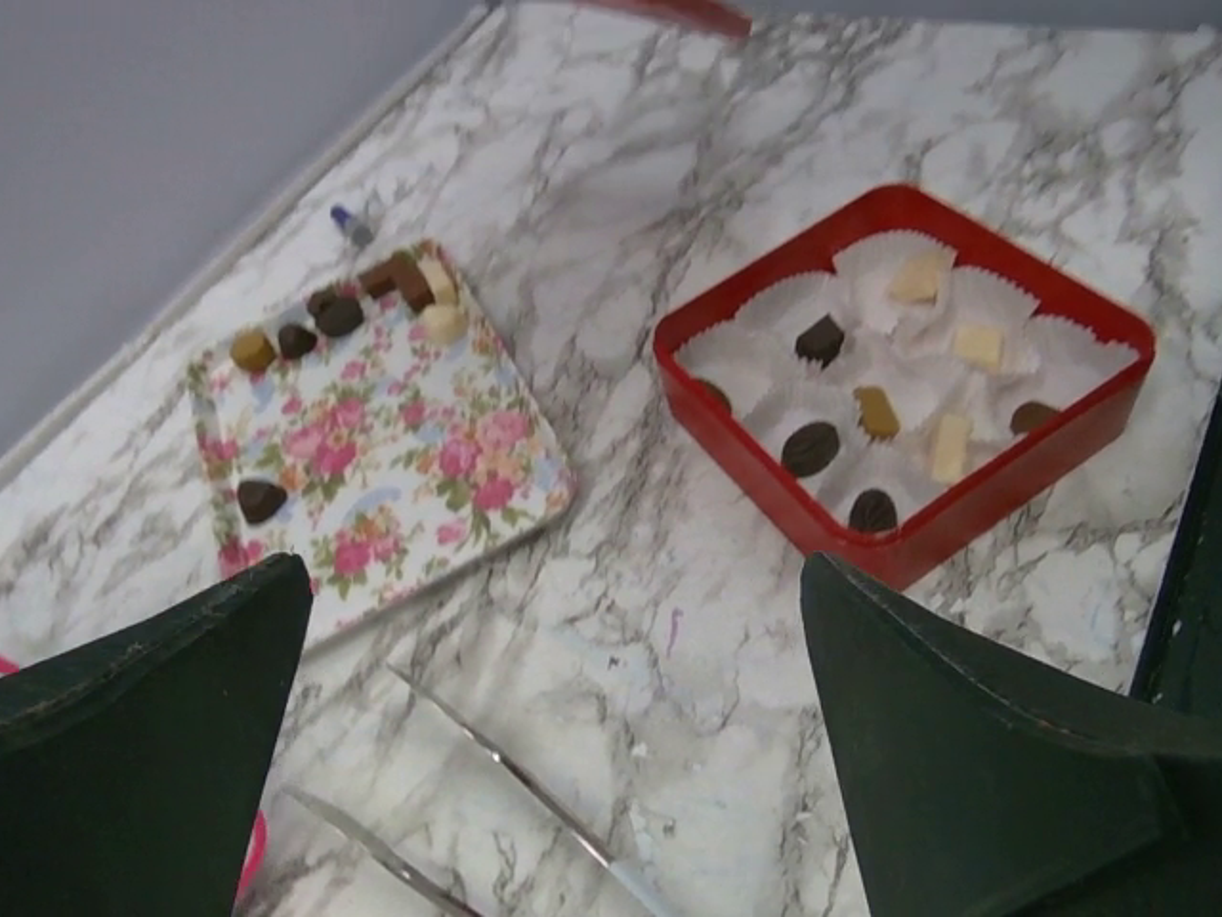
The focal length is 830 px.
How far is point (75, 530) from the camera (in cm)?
56.8
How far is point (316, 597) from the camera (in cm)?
47.9
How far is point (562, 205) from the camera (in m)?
0.644
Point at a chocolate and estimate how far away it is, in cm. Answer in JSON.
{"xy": [812, 447], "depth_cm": 44.1}
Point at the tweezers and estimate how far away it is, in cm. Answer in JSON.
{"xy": [333, 816], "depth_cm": 39.7}
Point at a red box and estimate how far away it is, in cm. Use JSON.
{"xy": [896, 554], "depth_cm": 36.7}
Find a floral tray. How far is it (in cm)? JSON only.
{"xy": [396, 430], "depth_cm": 54.1}
